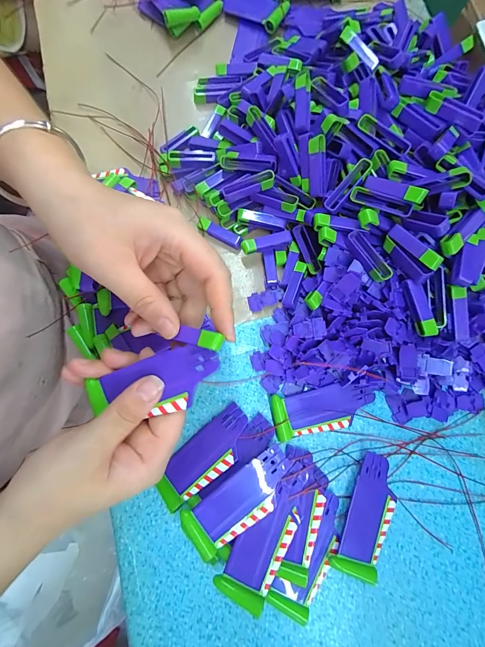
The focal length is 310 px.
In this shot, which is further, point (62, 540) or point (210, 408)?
point (62, 540)

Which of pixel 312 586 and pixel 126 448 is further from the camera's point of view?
pixel 312 586

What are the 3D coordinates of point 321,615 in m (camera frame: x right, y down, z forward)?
(0.061, 0.223, 0.237)

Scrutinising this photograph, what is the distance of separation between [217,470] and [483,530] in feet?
0.730

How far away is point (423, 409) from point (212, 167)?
0.287 m

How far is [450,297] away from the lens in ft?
0.755

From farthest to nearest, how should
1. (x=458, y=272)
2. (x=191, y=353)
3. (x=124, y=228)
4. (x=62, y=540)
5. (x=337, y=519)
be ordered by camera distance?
(x=62, y=540)
(x=337, y=519)
(x=458, y=272)
(x=191, y=353)
(x=124, y=228)

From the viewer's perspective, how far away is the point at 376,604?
23.9 centimetres

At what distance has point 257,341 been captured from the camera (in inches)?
11.03

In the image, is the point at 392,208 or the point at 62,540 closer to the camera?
the point at 392,208

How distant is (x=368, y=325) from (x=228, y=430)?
0.144 m

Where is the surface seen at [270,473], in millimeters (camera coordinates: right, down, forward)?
(22, 117, 241)

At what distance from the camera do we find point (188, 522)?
0.757 feet

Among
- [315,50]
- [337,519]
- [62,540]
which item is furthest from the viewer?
[62,540]

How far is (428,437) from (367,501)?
75 mm

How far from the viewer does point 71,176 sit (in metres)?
0.182

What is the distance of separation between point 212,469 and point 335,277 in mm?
186

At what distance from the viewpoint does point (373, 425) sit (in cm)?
26.4

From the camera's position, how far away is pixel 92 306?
26.5 centimetres

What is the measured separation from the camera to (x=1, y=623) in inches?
21.08

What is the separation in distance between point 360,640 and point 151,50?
23.04 inches

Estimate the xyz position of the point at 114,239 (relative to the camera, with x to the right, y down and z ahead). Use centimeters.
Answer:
(-7.1, -4.7, 17.3)

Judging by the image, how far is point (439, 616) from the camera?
237 millimetres
